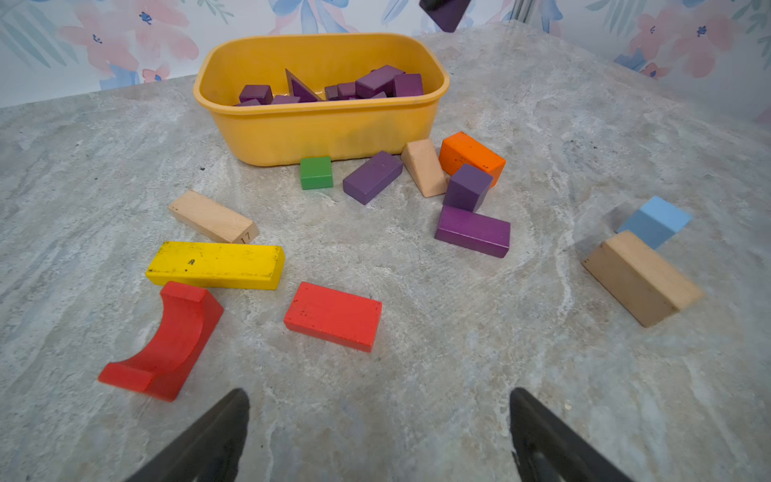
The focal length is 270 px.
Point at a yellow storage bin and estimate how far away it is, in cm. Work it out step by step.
Position in the image: (343, 129)
Endpoints: (199, 103), (444, 94)
Apparent size = √((444 − 199)² + (103 − 94)²) = 245 px
True size ≈ 21.5 cm
Distance from the camera = focal length × true size ÷ apparent size = 270 × 21.5 ÷ 245 = 23.7 cm
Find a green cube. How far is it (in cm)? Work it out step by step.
Position in the image: (314, 166)
Endpoints: (314, 157), (317, 188)
Apparent size = √((317 − 314)² + (188 − 157)²) = 31 px
True size ≈ 3.0 cm
Distance from the camera = focal length × true size ÷ apparent size = 270 × 3.0 ÷ 31 = 26.1 cm
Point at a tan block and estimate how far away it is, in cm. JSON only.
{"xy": [649, 286], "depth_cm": 18.7}
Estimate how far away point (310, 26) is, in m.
0.470
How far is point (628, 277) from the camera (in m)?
0.197
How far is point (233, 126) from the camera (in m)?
0.238
